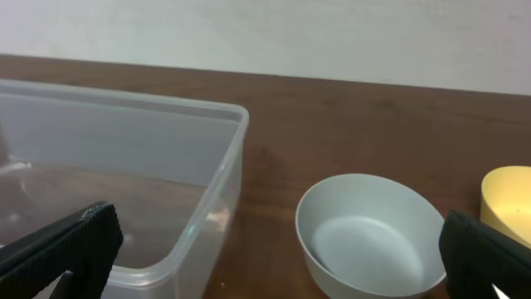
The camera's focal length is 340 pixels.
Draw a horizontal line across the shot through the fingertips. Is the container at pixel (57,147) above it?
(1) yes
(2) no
1
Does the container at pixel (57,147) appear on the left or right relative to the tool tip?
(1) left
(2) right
1
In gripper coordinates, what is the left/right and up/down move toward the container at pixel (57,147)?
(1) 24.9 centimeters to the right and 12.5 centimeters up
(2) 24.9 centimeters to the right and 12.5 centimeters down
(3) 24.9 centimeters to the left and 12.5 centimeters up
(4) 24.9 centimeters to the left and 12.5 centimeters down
4
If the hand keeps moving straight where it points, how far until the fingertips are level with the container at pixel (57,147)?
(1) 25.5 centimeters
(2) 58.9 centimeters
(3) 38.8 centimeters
1
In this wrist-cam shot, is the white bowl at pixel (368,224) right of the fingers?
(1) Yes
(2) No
1
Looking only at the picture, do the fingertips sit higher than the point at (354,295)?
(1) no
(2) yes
2
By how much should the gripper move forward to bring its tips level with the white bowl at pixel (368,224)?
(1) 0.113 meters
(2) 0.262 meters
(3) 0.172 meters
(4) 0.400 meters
3
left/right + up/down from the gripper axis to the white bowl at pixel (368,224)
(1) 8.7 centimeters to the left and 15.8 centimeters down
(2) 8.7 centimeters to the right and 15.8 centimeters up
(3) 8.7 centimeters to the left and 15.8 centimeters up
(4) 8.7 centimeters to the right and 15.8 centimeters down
4
